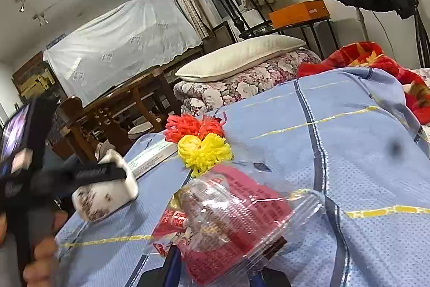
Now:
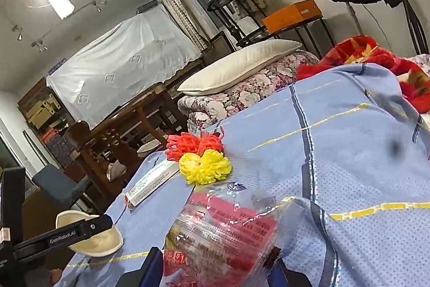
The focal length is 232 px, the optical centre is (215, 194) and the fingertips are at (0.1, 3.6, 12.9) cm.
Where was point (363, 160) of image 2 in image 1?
[372, 161]
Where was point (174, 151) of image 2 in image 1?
[173, 132]
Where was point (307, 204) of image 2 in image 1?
[321, 198]
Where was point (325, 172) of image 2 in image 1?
[337, 168]
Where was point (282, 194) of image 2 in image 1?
[294, 185]
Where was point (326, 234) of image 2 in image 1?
[339, 231]
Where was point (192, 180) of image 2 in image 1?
[191, 163]
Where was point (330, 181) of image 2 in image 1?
[342, 177]
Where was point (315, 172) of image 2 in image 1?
[327, 167]
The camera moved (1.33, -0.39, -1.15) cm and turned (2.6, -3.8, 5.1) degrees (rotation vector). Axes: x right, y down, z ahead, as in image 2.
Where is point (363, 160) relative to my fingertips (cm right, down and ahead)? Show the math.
Match in image 1: (372, 161)
Lens distortion: too large to triangulate
Depth by eye ≈ 14.4 cm
Right of the camera ≈ 10.9 cm
Down from the camera ≈ -2.5 cm
Offset = (right, down, depth) − fingertips = (10.9, -2.5, 14.4) − (0.1, 3.6, 12.9) = (10.8, -6.1, 1.5) cm
Would the fingertips close on that exact spot? no
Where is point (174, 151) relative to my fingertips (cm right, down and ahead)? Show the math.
Match in image 1: (173, 132)
Lens distortion: small
Corrected for the turn = (173, 132) rotated by (-2.6, 3.8, -5.1) degrees = (184, 147)
Shift in x = 184 − 174 = 10 px
Pixels from centre = 184 − 215 = -31 px
Depth = (focal length × move right − pixels from centre × move ahead) ÷ shift = (232 × 1.33 − (-31) × (-1.15)) ÷ 10 = (308.56 − 35.65) ÷ 10 = 272.91 ÷ 10 = 27.3 cm
Right of the camera ≈ -5.0 cm
Down from the camera ≈ -5.1 cm
Offset = (right, down, depth) − fingertips = (-5.0, -5.1, 27.3) − (0.1, 3.6, 12.9) = (-5.1, -8.7, 14.4) cm
Would the fingertips close on that exact spot? no
